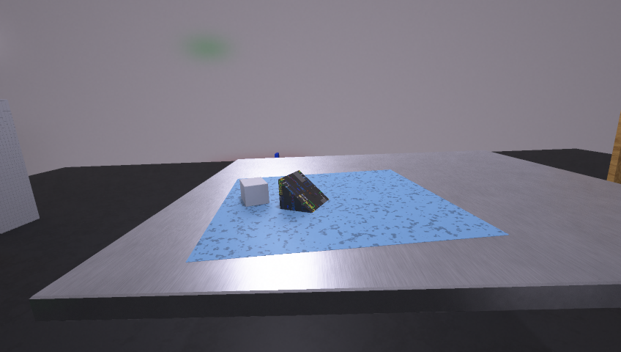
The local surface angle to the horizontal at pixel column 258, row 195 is 90 deg.
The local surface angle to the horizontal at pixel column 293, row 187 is 41 deg.
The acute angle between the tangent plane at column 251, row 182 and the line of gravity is 88 deg.
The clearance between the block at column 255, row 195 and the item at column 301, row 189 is 4 centimeters.
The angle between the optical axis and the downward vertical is 77 deg.
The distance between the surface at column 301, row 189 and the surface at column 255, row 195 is 9 centimeters.
